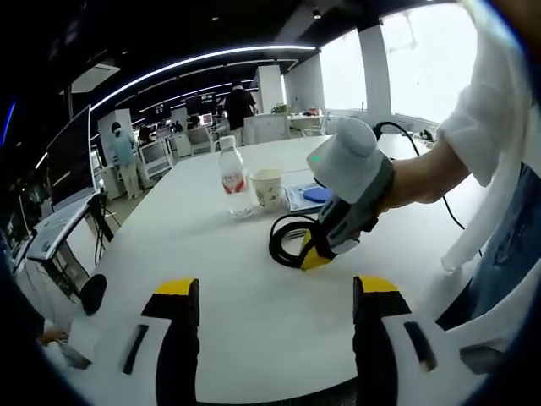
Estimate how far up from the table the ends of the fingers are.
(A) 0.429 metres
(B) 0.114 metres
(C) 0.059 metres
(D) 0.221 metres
B
